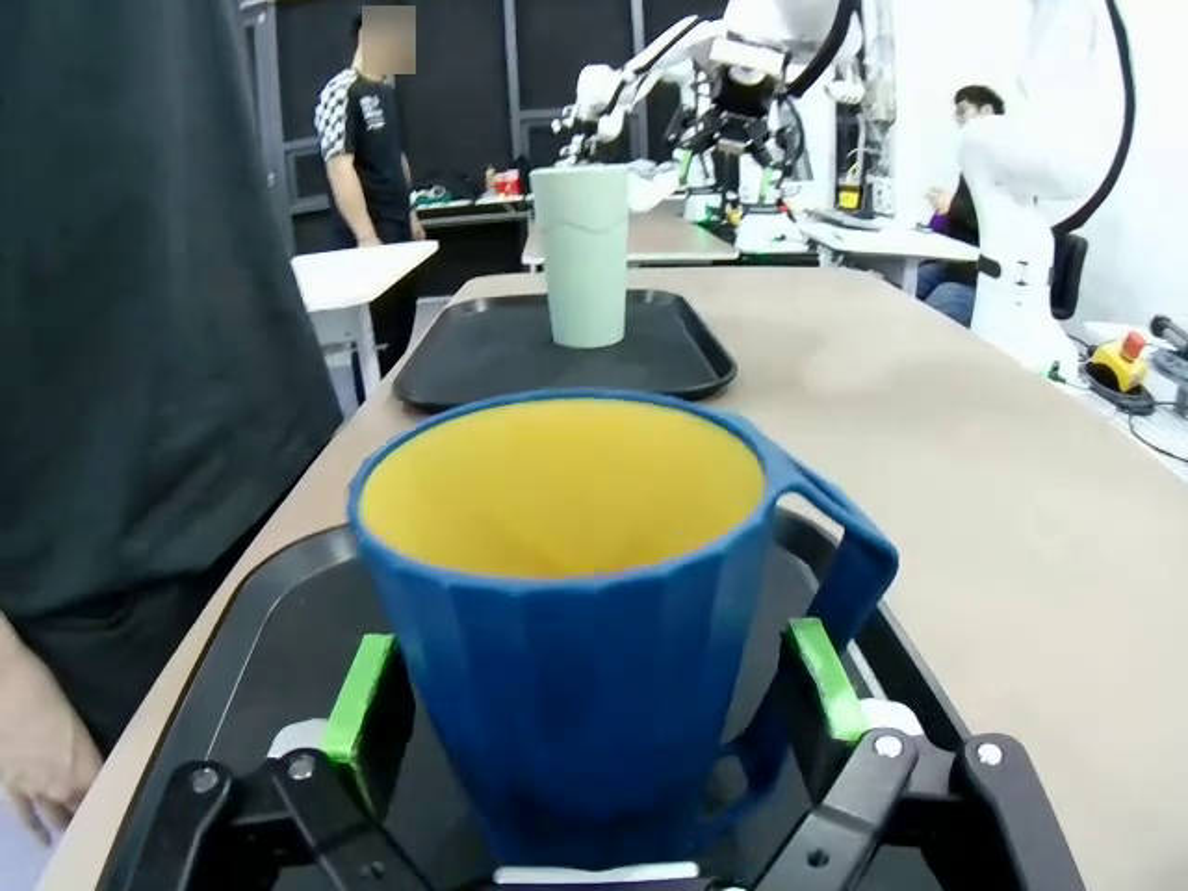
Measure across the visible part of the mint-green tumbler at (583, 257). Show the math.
Real size: about 7.1 cm
Opposite edges: (544, 259), (626, 255)
Size in pixels = sqrt((626 - 544)^2 + (259 - 255)^2) = 82 px
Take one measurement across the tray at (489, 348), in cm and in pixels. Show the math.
Real size: about 26.5 cm
Opposite edges: (411, 357), (717, 342)
Size in pixels = sqrt((717 - 411)^2 + (357 - 342)^2) = 306 px
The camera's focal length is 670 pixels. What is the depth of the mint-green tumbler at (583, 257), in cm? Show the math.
Distance = focal length * real size / size in pixels = 670 * 7.1 / 82 = 58.0 cm
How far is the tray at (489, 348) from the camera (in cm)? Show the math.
Distance = focal length * real size / size in pixels = 670 * 26.5 / 306 = 58.0 cm
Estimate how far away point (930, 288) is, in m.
2.34
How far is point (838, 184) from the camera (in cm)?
304.9
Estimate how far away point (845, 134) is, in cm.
355.1
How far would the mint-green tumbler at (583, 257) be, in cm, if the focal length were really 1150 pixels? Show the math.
Distance = focal length * real size / size in pixels = 1150 * 7.1 / 82 = 99.6 cm
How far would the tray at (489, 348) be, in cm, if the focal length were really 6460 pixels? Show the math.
Distance = focal length * real size / size in pixels = 6460 * 26.5 / 306 = 559.4 cm
